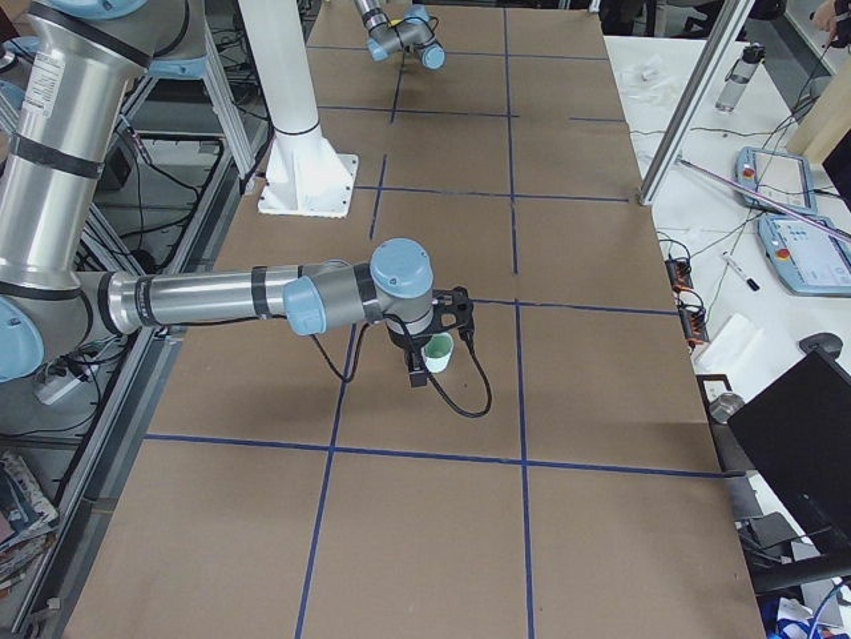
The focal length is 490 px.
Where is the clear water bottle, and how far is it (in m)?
(739, 75), 1.817 m
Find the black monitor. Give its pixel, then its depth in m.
(797, 430), 0.824 m
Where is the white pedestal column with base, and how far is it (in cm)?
(307, 176), 138.3 cm
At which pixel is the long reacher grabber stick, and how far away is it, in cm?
(803, 214), 152.1 cm
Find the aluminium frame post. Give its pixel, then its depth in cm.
(731, 23), 101.5 cm
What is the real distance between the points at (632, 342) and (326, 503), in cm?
78.2
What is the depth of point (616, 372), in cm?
112.8
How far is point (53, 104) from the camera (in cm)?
52.9
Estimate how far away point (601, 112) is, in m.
1.71
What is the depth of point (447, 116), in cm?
170.1
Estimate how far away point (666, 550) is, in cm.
91.3
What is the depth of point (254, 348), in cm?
116.1
